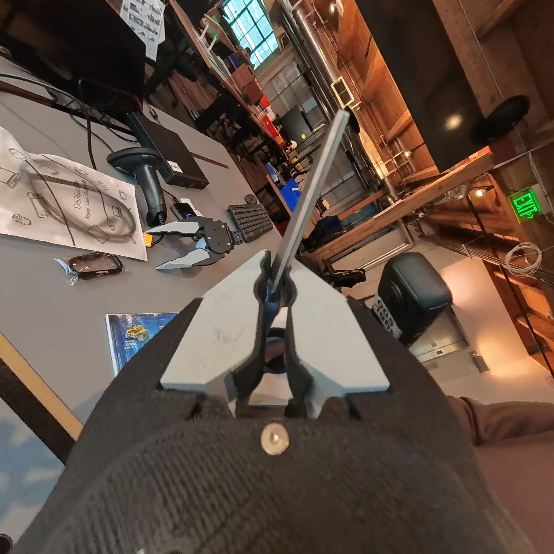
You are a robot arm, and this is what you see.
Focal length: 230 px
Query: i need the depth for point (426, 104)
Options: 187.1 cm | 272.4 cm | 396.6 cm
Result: 272.4 cm
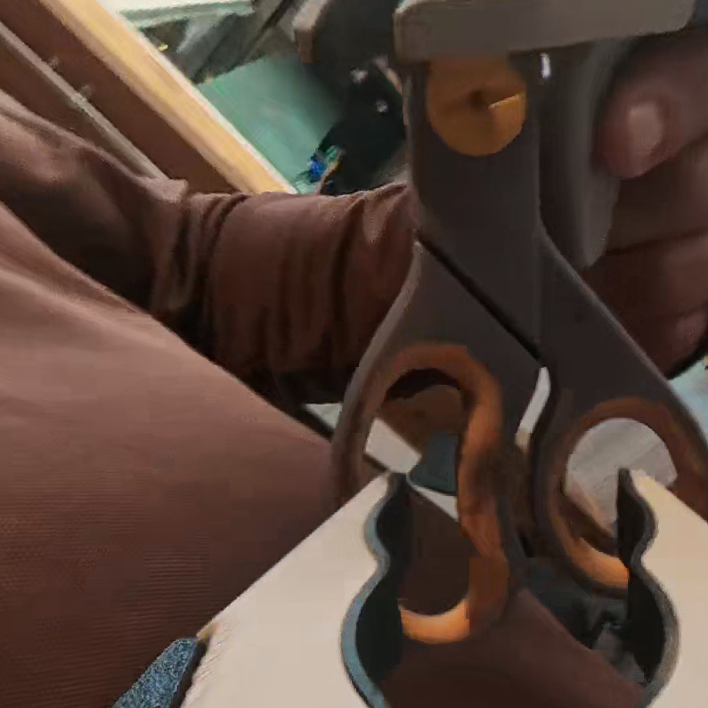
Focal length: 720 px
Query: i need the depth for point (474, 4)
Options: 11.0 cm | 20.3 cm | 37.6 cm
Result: 11.0 cm
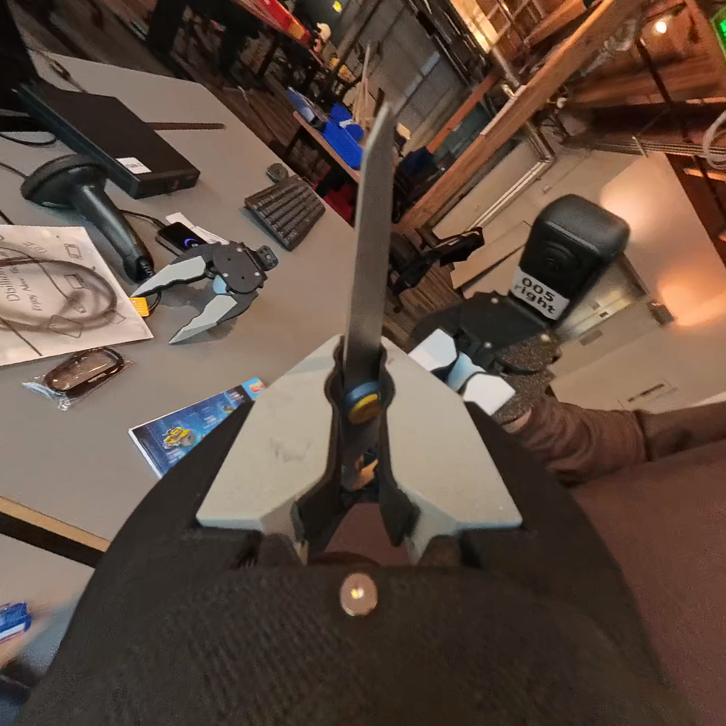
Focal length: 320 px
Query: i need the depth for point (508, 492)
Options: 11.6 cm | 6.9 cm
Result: 6.9 cm
